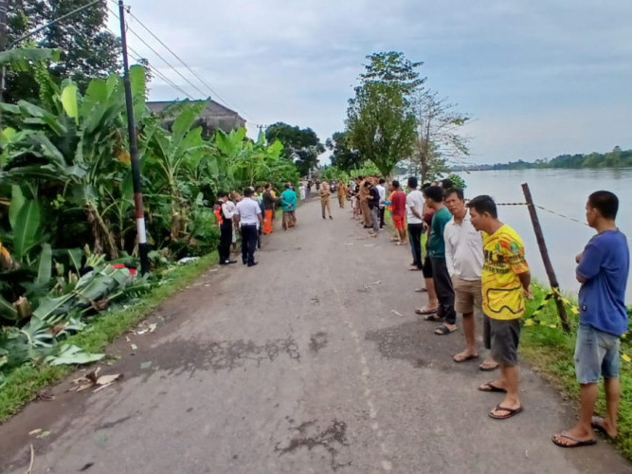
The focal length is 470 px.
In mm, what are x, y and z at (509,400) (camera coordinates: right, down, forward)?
(1491, 1260, 3639)

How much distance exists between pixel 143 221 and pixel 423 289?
5.18 meters

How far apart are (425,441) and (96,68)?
2467cm

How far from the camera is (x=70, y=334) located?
247 inches

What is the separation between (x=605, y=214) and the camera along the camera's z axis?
10.0 feet

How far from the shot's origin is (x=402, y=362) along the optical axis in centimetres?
469

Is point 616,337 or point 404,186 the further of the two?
point 404,186

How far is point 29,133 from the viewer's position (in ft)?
26.6

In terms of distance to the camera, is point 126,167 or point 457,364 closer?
point 457,364

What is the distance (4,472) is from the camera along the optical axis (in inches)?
134

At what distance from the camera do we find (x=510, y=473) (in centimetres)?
295

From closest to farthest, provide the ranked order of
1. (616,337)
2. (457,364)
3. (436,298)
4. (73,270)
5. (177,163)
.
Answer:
(616,337)
(457,364)
(436,298)
(73,270)
(177,163)

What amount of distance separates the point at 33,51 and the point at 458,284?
684 centimetres

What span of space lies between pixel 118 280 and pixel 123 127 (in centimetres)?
345

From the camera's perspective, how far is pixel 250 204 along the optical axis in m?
9.94

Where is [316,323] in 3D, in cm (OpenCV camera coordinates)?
(0, 111, 606)

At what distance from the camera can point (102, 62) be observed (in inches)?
902

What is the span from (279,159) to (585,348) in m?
20.9

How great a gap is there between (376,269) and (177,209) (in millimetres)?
5232

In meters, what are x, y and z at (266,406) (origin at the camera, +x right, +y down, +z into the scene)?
(-0.42, 1.43, 4.01)

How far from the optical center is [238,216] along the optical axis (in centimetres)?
1081

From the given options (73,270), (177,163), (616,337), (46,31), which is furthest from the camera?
(46,31)

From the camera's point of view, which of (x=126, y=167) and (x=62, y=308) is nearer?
(x=62, y=308)
